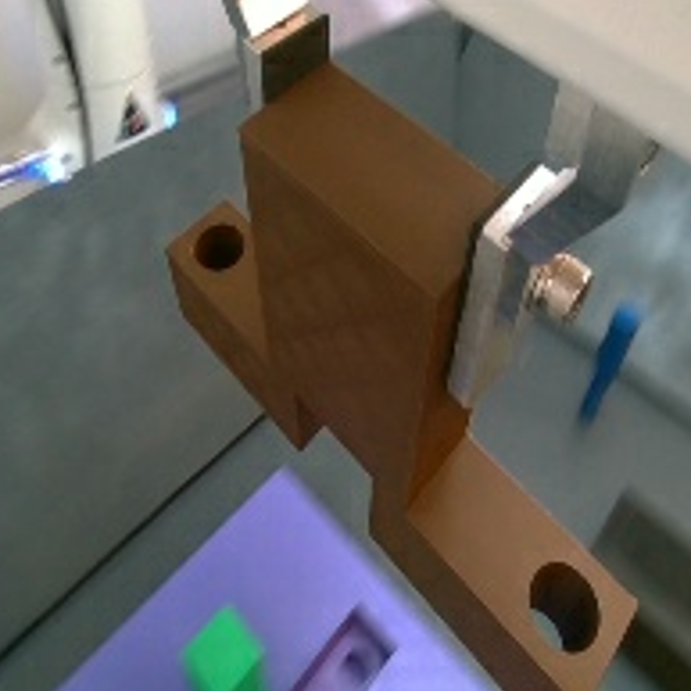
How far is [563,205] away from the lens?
0.10 meters

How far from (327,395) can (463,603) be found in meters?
0.06

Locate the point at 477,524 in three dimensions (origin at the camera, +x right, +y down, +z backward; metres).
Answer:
(0.041, 0.041, -0.170)

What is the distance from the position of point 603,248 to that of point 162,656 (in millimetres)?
533

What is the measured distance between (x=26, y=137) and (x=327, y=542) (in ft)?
1.68

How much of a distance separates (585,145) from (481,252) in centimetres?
2.6

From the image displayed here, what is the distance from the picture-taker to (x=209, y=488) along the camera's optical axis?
1.560 ft

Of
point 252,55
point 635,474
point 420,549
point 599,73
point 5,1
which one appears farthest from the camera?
point 5,1

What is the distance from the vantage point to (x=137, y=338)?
0.45m

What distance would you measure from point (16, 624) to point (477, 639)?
35.5 cm

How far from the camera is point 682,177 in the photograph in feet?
1.94

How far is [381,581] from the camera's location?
377 millimetres

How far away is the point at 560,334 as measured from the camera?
623 mm

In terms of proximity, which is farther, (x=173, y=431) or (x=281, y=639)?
(x=173, y=431)

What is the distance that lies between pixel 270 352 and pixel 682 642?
0.35 m

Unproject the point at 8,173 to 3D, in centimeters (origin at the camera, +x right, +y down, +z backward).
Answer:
(-36.9, -14.1, -61.3)

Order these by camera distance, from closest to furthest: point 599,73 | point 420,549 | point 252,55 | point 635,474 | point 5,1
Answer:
1. point 599,73
2. point 252,55
3. point 420,549
4. point 635,474
5. point 5,1

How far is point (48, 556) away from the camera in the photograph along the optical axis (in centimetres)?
39.9

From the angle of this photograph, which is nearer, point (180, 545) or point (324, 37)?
point (324, 37)

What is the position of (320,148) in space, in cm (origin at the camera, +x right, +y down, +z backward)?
(-0.6, -3.5, -13.7)

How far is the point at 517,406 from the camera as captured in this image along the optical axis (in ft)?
1.82

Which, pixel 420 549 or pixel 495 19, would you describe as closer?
pixel 495 19

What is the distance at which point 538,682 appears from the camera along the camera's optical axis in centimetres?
15.4
